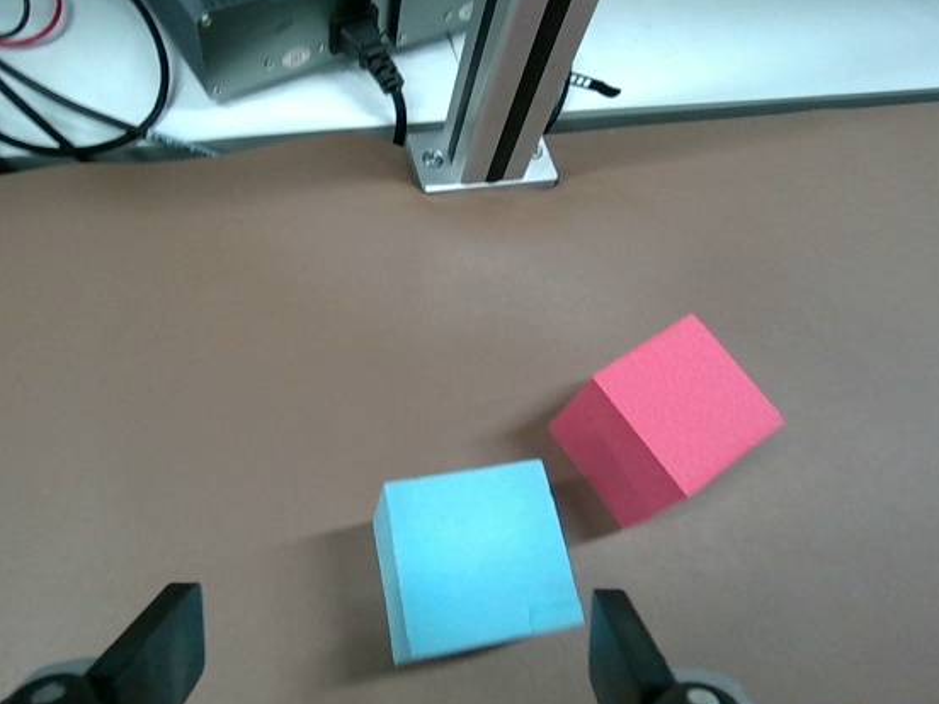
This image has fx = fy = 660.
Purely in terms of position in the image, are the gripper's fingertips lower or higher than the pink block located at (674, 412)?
In the image, the gripper's fingertips appear lower than the pink block located at (674, 412).
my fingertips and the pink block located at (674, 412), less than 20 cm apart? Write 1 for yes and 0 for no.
1
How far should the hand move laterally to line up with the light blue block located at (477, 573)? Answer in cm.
2.3 cm right or so.
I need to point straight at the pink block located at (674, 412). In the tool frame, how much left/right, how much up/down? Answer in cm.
Move 10.5 cm right and 3.7 cm up.
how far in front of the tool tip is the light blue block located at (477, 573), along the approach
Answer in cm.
About 6.0 cm along the axis.
